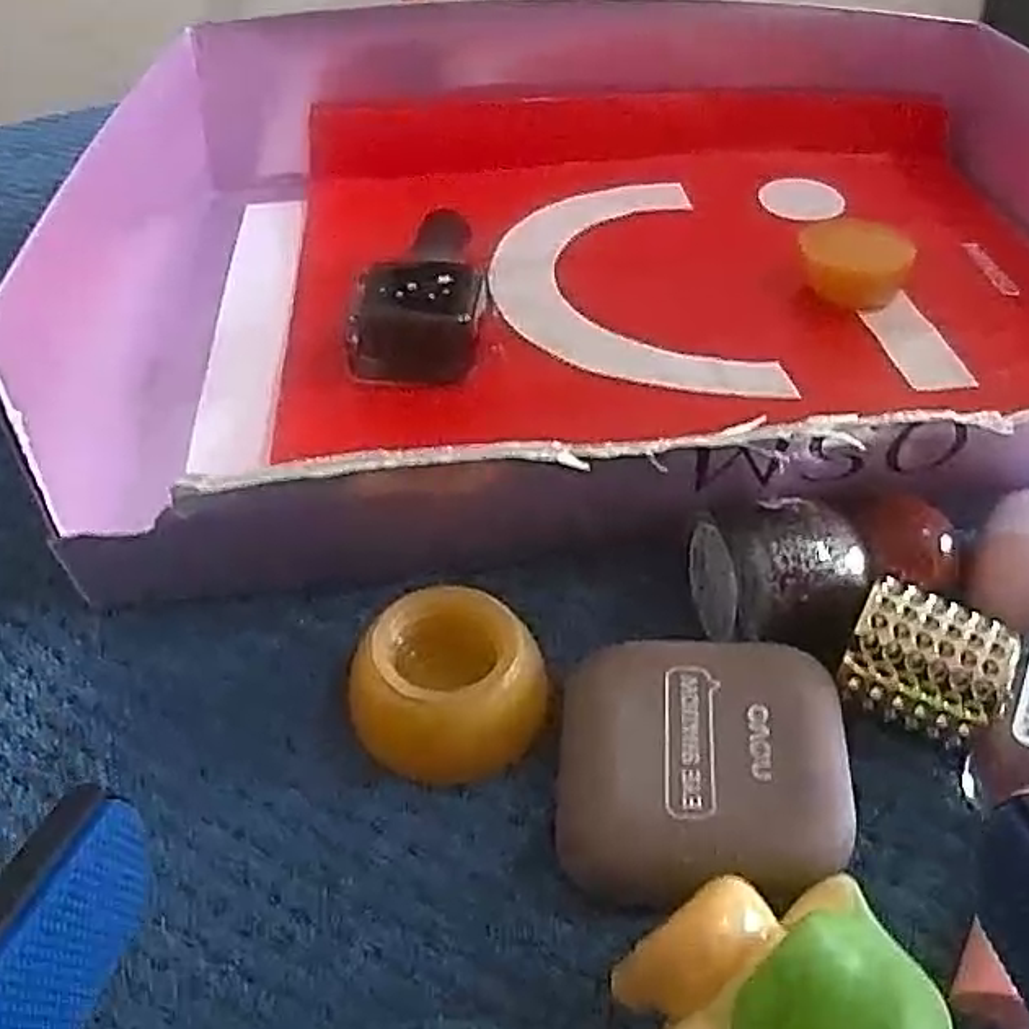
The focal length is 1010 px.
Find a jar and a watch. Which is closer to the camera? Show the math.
Jar: at (447, 684), depth ≈ 17.8 cm
Watch: at (415, 313), depth ≈ 25.2 cm
Depths: 17.8 < 25.2
Answer: jar
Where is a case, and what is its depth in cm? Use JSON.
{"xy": [705, 778], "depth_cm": 15.6}
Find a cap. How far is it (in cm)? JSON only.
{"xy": [855, 264], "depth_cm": 28.9}
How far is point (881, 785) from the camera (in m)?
0.174
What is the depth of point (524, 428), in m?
0.248
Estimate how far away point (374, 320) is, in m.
0.252
